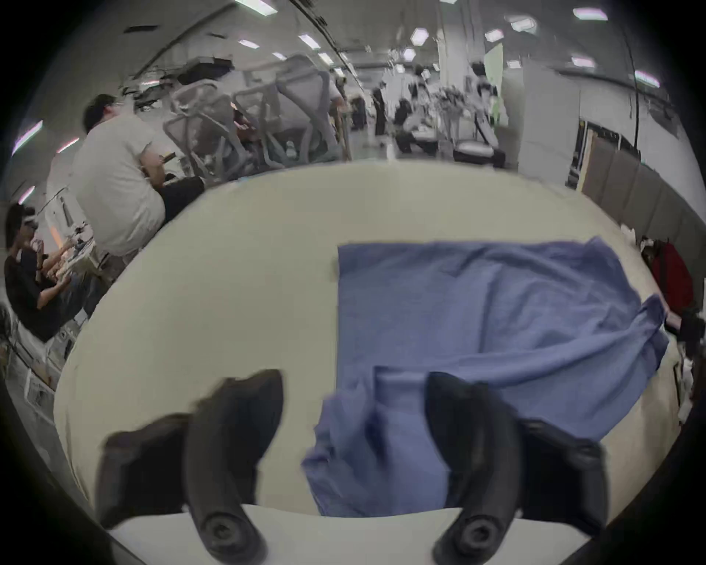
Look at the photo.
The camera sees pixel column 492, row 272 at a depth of 0.256 meters.
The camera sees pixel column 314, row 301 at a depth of 0.261 meters.
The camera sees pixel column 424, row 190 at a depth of 0.495 meters.
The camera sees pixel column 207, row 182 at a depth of 1.125 meters.
